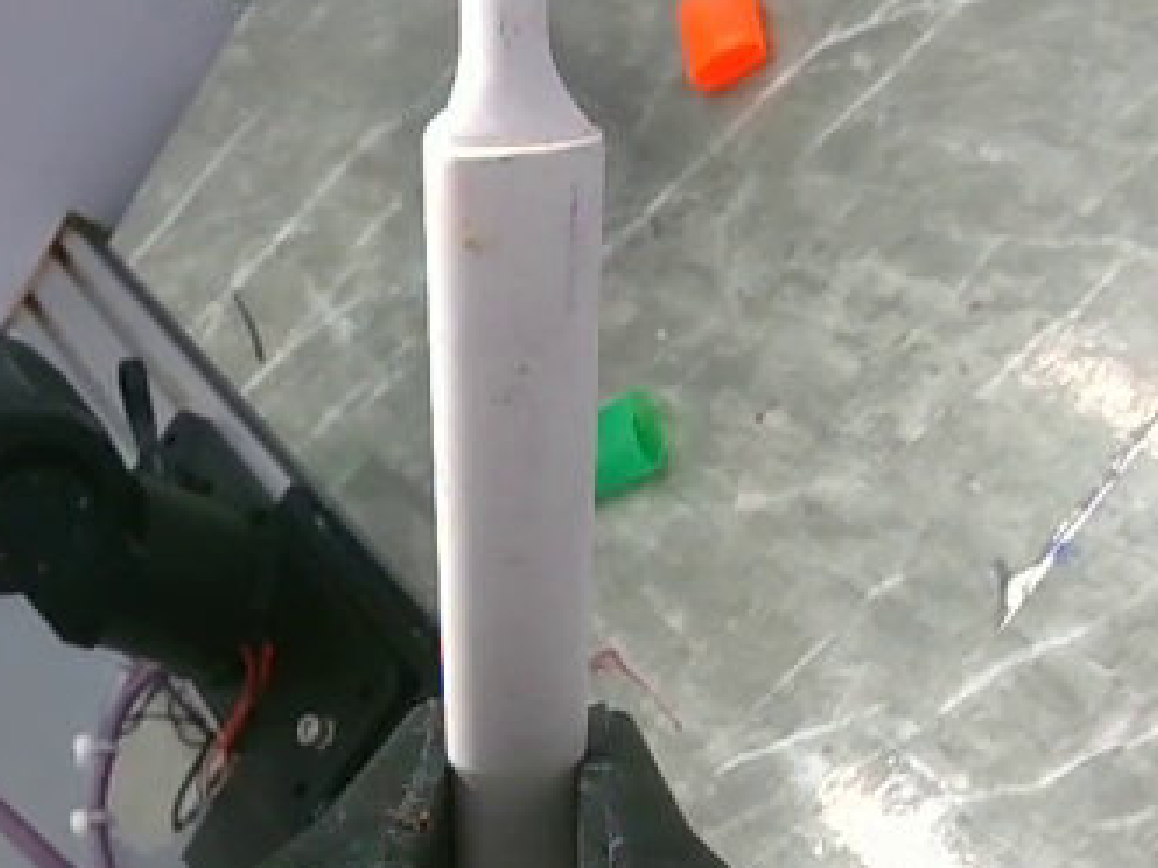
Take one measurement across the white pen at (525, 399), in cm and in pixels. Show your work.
Physical size ≈ 1.3 cm
Edges: (435, 399), (596, 399)
Size in pixels = 596 - 435 = 161 px
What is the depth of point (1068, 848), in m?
0.31
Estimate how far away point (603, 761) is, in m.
0.12
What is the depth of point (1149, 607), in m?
0.31
